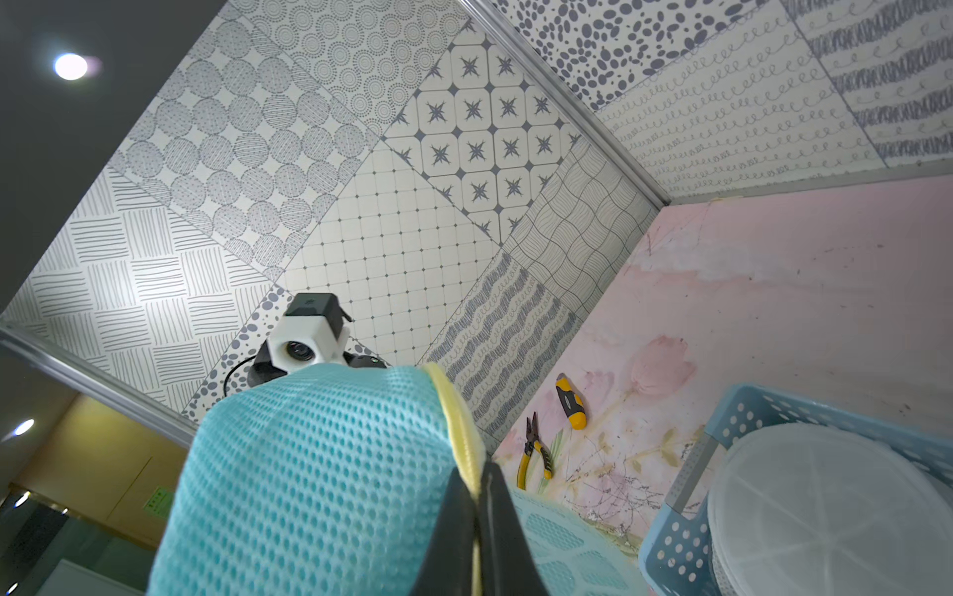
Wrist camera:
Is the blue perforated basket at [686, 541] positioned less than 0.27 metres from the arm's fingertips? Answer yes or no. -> No.
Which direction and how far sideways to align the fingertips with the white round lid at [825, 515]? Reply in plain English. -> Approximately 0.296 metres right.
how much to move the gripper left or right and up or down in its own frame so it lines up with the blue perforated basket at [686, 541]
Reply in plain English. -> Shift 0.218 metres right and 0.279 metres down.
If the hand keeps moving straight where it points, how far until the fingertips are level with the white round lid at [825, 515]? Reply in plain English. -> Roughly 0.112 metres ahead of the tips.
